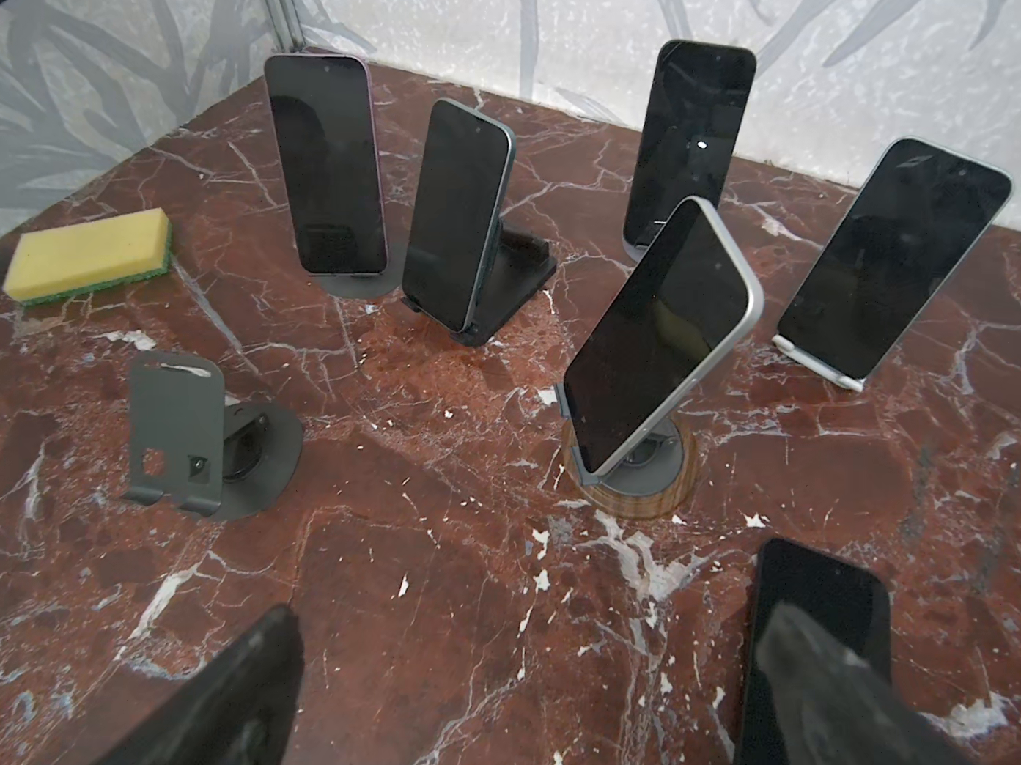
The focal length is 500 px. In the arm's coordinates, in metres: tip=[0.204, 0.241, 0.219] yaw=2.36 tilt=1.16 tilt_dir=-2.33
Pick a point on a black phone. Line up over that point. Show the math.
Black phone: at (824, 582)
Going straight down, the gripper lands at: (537, 728)
Offset right in the image ≈ 0.169 m
Offset up in the image ≈ 0.064 m
Image right, in the arm's axes = (cos(yaw), sin(yaw)) = (cos(2.36), sin(2.36)) = (-0.710, 0.704)
Image up, in the arm's axes = (-sin(yaw), cos(yaw)) = (-0.704, -0.710)
Move = offset right · image right + offset up · image up = 0.169 · (-0.710, 0.704) + 0.064 · (-0.704, -0.710) = (-0.165, 0.074) m
New position = tip + move = (0.204, 0.241) + (-0.165, 0.074) = (0.039, 0.315) m
Length of the move = √((-0.165)² + 0.074²) = 0.181 m
Lined up to begin with (within 0.02 m)? 0.181 ≥ 0.02, so no
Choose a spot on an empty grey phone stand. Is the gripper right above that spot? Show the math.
Empty grey phone stand: at (185, 428)
Going straight down, the gripper lands at: (537, 728)
Offset right in the image ≈ -0.199 m
Offset up in the image ≈ 0.128 m
Image right, in the arm's axes = (cos(yaw), sin(yaw)) = (cos(2.36), sin(2.36)) = (-0.710, 0.704)
Image up, in the arm's axes = (-sin(yaw), cos(yaw)) = (-0.704, -0.710)
Move = offset right · image right + offset up · image up = -0.199 · (-0.710, 0.704) + 0.128 · (-0.704, -0.710) = (0.051, -0.231) m
New position = tip + move = (0.204, 0.241) + (0.051, -0.231) = (0.255, 0.010) m
Length of the move = √(0.051² + (-0.231)²) = 0.237 m
Lined up (within 0.02 m)? 0.237 ≥ 0.02, so no
